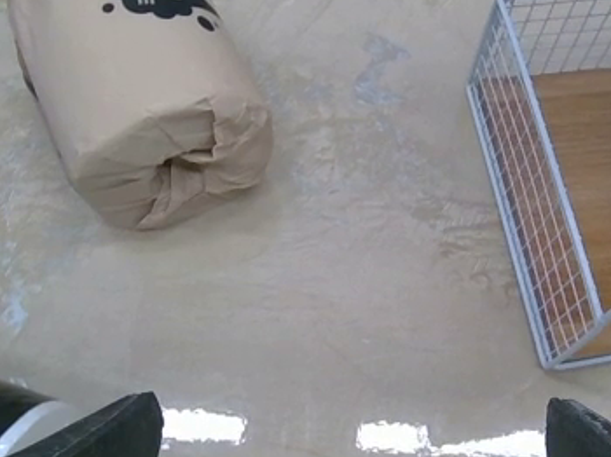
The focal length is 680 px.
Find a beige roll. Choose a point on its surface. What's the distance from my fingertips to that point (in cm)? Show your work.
Where the fingertips would meet: at (350, 416), depth ≈ 14.8 cm
Beige roll: at (154, 107), depth ≈ 31.0 cm
Ahead = object depth - fingertip depth = 31.0 - 14.8 = 16.2 cm
Right of the fingertips ≈ -9.9 cm
Down from the fingertips ≈ -11.4 cm
Distance = sqrt(ahead^2 + right^2 + down^2) = sqrt(16.2^2 + (-9.9)^2 + (-11.4)^2) = 22.1 cm
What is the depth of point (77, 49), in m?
0.320
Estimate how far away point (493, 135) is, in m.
0.432
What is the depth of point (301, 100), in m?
0.433
